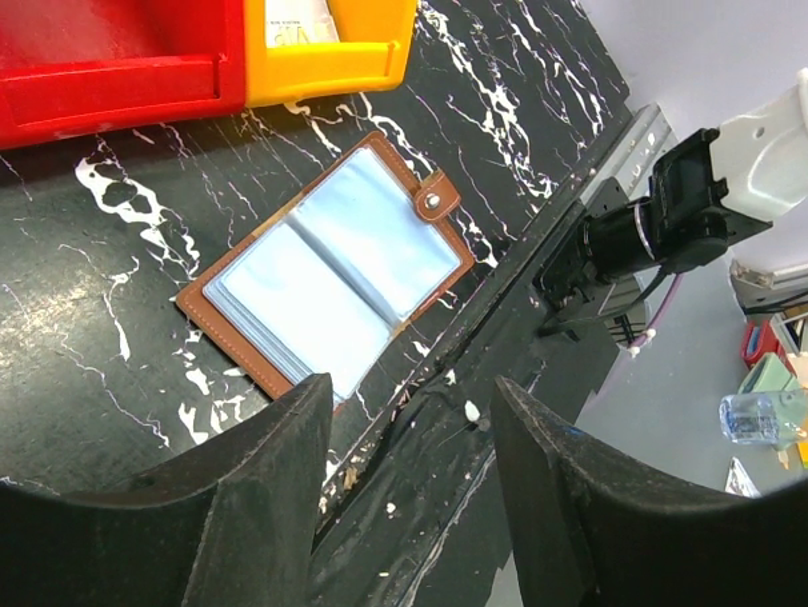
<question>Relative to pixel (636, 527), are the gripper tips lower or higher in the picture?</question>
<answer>higher</answer>
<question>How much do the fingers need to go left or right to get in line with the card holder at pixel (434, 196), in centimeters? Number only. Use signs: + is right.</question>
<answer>1.2</answer>
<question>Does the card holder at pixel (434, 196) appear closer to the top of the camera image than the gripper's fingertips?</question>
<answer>yes</answer>
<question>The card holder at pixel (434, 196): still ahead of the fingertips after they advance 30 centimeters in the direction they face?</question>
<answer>no</answer>
